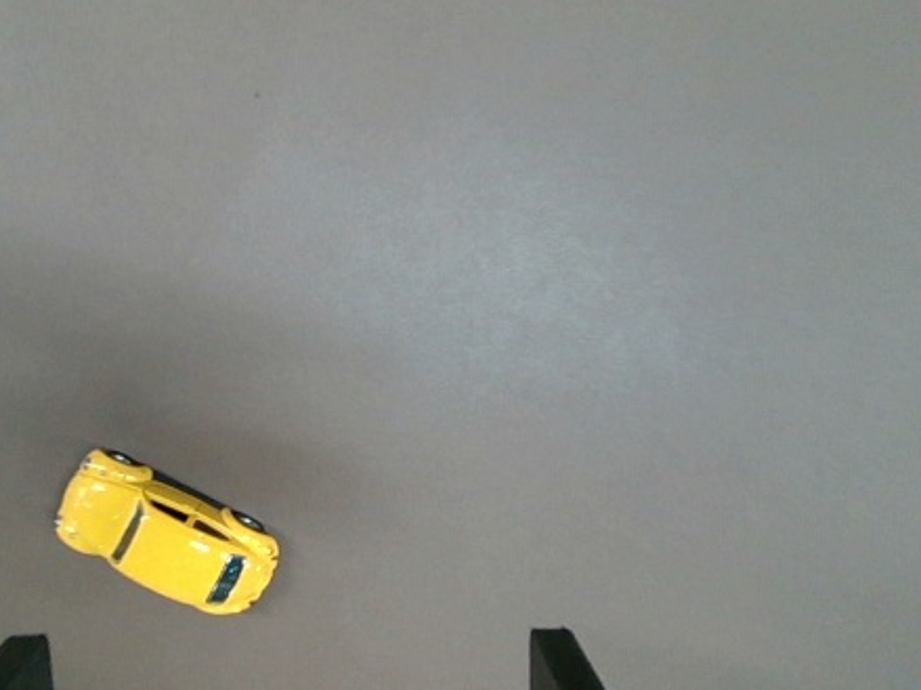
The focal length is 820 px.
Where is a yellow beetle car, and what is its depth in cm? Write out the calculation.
Position in the image: (170, 537)
Edge pixels: (67, 486), (264, 585)
Span in pixels = √((264 − 67)² + (585 − 486)²) = 220 px
Real span ≈ 10.3 cm
Distance = focal length × real span ÷ span in pixels = 820 × 10.3 ÷ 220 = 38.4 cm
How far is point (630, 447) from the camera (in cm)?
40.0
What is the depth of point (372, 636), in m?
0.41
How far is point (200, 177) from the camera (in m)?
0.39
